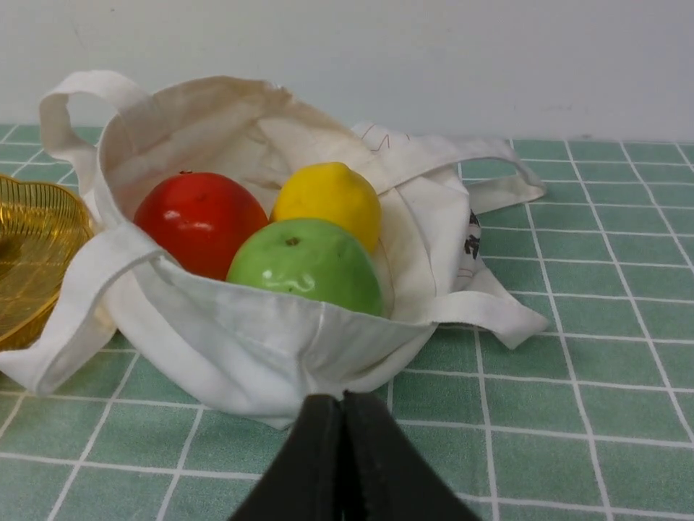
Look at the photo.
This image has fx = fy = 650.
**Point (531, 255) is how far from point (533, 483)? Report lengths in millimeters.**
334 millimeters

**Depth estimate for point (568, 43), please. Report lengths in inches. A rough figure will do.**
21 inches

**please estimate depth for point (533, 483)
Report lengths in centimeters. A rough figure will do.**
11 centimeters

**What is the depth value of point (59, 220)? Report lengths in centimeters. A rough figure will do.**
43 centimeters

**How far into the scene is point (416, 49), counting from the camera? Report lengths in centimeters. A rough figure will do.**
54 centimeters

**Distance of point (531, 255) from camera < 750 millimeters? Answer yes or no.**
yes

